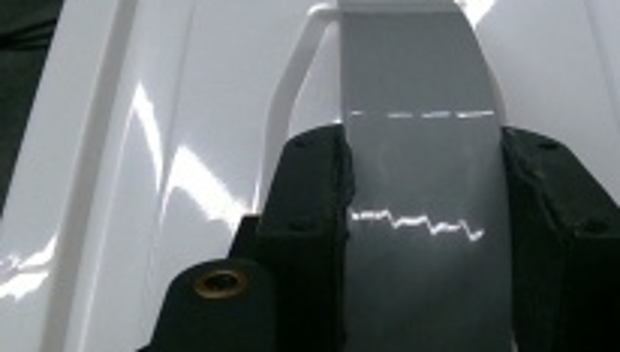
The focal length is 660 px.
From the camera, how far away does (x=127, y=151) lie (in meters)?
0.174

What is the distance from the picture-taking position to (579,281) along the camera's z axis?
0.240 feet

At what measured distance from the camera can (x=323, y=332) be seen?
81 millimetres

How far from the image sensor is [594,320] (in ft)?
0.245

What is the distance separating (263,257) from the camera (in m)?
0.079

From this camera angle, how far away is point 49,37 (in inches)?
61.42

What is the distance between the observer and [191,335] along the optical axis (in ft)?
0.216
